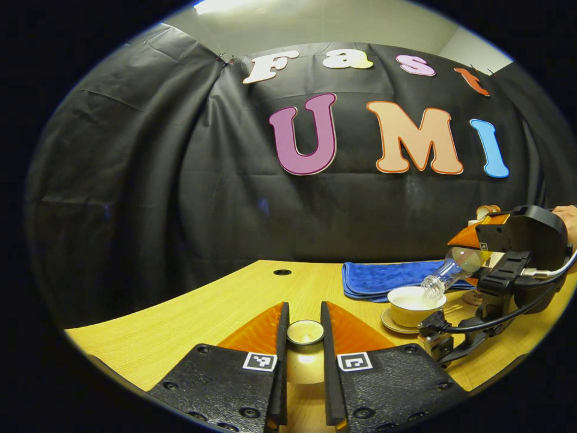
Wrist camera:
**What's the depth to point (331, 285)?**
42.0 cm

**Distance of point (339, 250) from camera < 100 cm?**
yes

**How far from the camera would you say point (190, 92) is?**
58.0 cm

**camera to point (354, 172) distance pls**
59.3 cm

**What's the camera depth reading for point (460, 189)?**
45.4 cm

